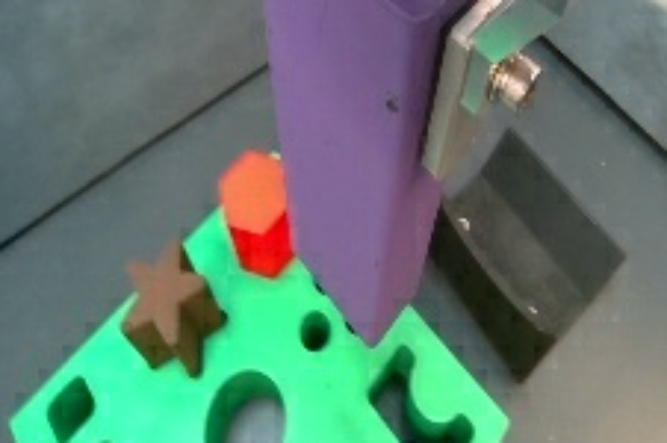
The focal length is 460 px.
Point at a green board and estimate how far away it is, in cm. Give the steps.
Pixel: (113, 441)
Endpoints: (57, 373), (467, 373)
Apparent size = 467 − 57 = 410 px
True size ≈ 27.5 cm
Depth = focal length × true size / apparent size = 460 × 27.5 / 410 = 30.9 cm
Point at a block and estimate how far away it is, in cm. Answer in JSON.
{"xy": [252, 193], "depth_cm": 30.8}
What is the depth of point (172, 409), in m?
0.30
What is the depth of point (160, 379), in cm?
30.7
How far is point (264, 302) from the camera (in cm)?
32.8
